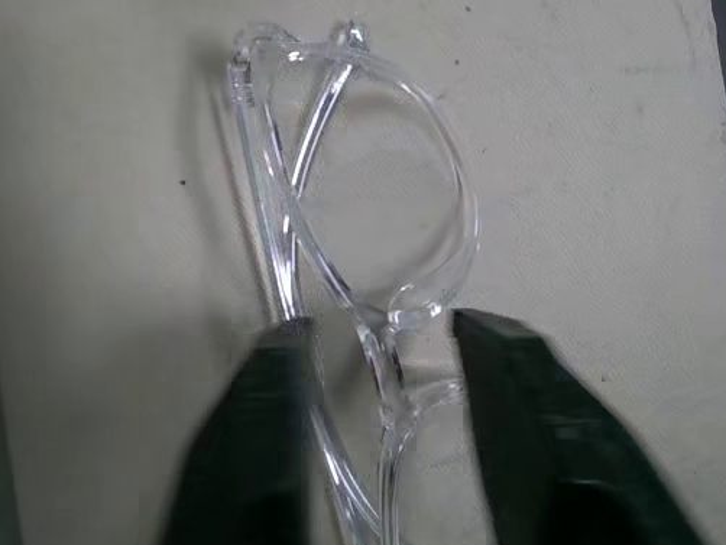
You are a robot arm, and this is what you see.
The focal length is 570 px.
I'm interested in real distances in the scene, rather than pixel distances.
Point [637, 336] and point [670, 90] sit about 5.7 cm from each other.
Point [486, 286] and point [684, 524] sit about 6.8 cm from each other.
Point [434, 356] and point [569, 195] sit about 4.7 cm from each other.
